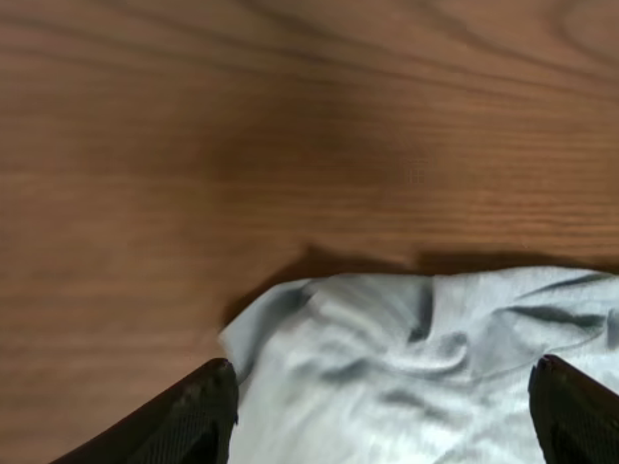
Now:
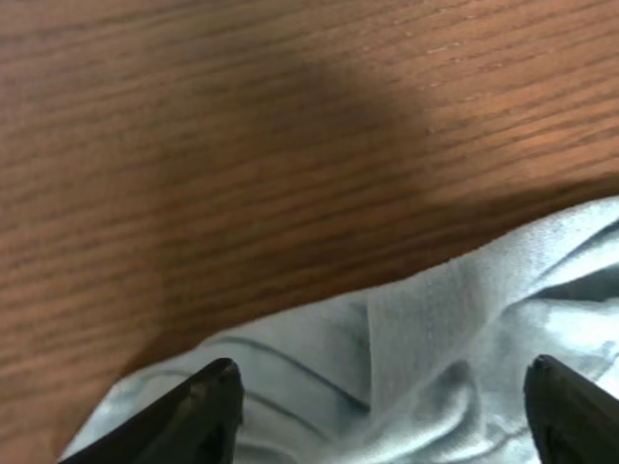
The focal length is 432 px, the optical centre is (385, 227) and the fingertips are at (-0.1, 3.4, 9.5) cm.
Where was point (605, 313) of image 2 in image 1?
[547, 328]
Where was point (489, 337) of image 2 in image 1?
[482, 323]
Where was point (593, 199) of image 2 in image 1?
[556, 265]
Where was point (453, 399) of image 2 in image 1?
[458, 350]
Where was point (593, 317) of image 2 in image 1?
[541, 328]
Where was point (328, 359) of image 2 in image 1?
[403, 308]
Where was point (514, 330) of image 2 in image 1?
[497, 324]
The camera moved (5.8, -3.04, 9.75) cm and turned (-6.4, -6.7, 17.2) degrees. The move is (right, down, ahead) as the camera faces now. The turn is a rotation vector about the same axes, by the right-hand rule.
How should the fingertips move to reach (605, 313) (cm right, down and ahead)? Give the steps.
Match in image 1: (547, 328)
Lens distortion: small
Corrected for the turn = (547, 328) rotated by (6.4, 6.7, -17.2) degrees = (621, 221)
Disparity in y = 221 − 313 = -92 px
Pixels from centre = 221 − 227 = -6 px
Depth = (focal length × move down − pixels from centre × move ahead) ÷ disparity = (432 × (-3.04) − (-6) × 9.75) ÷ (-92) = (-1313.28 − (-58.5)) ÷ (-92) = -1254.78 ÷ (-92) = 13.6 cm
Right of the camera = (x − centre x) × depth ÷ focal length = (605 − 385) × 13.6 ÷ 432 = 6.9 cm
Down from the camera = (y − centre y) × depth ÷ focal length = (313 − 227) × 13.6 ÷ 432 = 2.7 cm
From the fingertips = (right, down, depth) − fingertips = (6.9, 2.7, 13.6) − (-0.1, 3.4, 9.5) = (7.0, -0.7, 4.1) cm
Between the fingers? no
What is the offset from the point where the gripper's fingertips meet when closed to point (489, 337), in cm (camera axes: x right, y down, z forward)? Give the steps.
Match in image 1: (482, 323)
Lens distortion: small
Corrected for the turn = (482, 323) rotated by (6.4, 6.7, -17.2) degrees = (552, 236)
Disparity in y = 236 − 337 = -101 px
Pixels from centre = 236 − 227 = 9 px
Depth = (focal length × move down − pixels from centre × move ahead) ÷ disparity = (432 × (-3.04) − 9 × 9.75) ÷ (-101) = (-1313.28 − 87.75) ÷ (-101) = -1401.03 ÷ (-101) = 13.9 cm
Right of the camera = (x − centre x) × depth ÷ focal length = (489 − 385) × 13.9 ÷ 432 = 3.3 cm
Down from the camera = (y − centre y) × depth ÷ focal length = (337 − 227) × 13.9 ÷ 432 = 3.5 cm
From the fingertips = (right, down, depth) − fingertips = (3.3, 3.5, 13.9) − (-0.1, 3.4, 9.5) = (3.4, 0.1, 4.4) cm
Between the fingers? no
